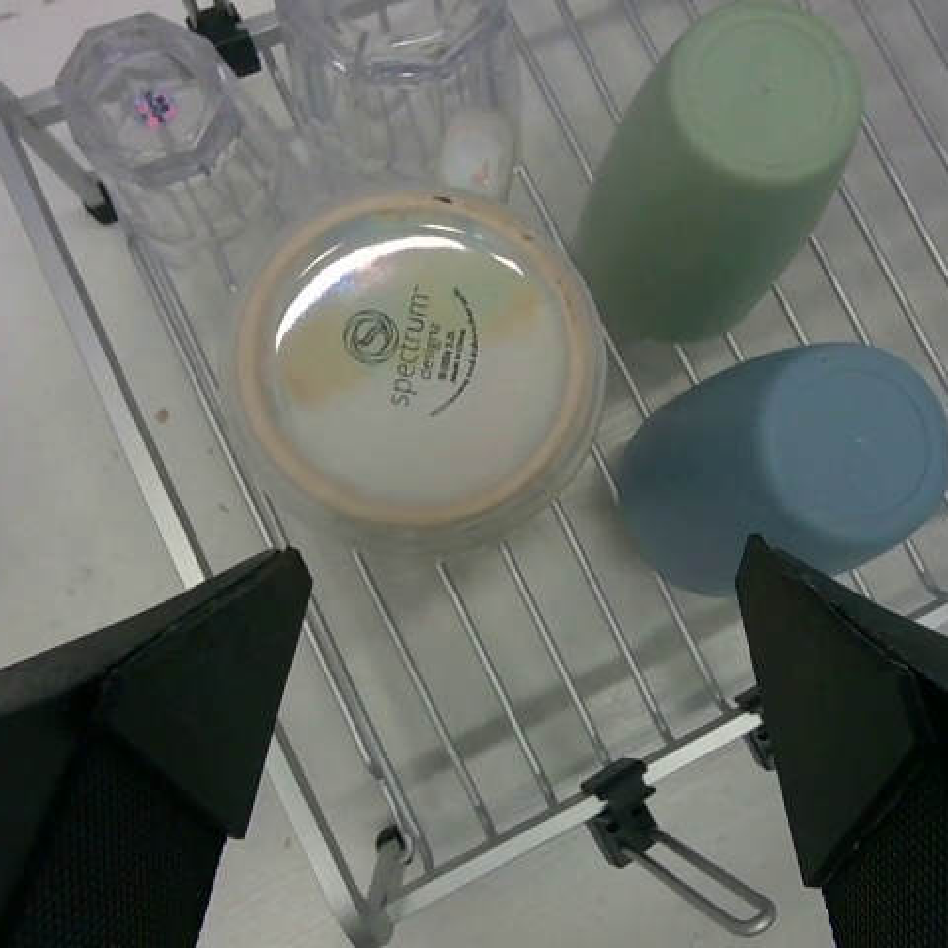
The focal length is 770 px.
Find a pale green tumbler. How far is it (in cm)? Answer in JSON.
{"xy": [713, 168], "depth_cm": 19.8}
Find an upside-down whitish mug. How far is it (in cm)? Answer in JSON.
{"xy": [417, 366], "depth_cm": 17.0}
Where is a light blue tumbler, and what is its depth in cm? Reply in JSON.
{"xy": [794, 465], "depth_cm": 18.7}
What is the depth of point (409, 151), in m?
0.241
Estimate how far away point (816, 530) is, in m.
0.187
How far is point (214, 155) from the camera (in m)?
0.227
